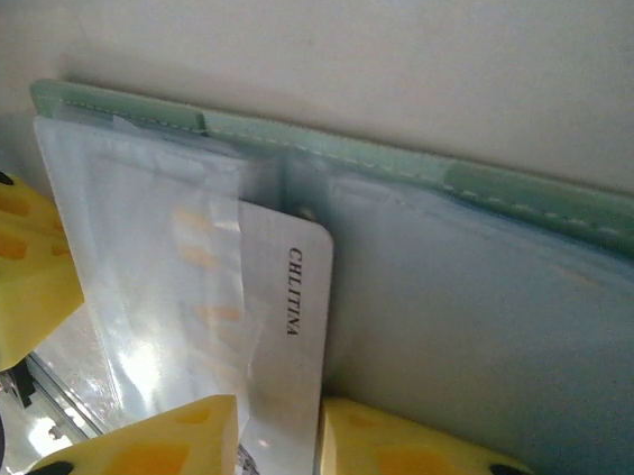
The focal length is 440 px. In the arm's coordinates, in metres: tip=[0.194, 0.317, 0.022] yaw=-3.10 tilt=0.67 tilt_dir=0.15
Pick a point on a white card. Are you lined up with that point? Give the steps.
White card: pixel (281, 314)
Where the gripper would land if lowered vertically: (281, 413)
Error right in the picture ≈ -0.001 m
Error up in the picture ≈ 0.026 m
Picture right, in the arm's axes = (cos(yaw), sin(yaw)) = (cos(-3.10), sin(-3.10)) = (-0.999, -0.042)
Picture up, in the arm's axes = (-sin(yaw), cos(yaw)) = (0.042, -0.999)
Move = error right × picture right + error up × picture up = -0.001 × (-0.999, -0.042) + 0.026 × (0.042, -0.999) = (0.002, -0.026) m
New position = tip + move = (0.194, 0.317) + (0.002, -0.026) = (0.196, 0.291) m
Distance to move = √(0.002² + (-0.026)²) = 0.026 m
Lined up (within 0.02 m)? 0.026 ≥ 0.02, so no
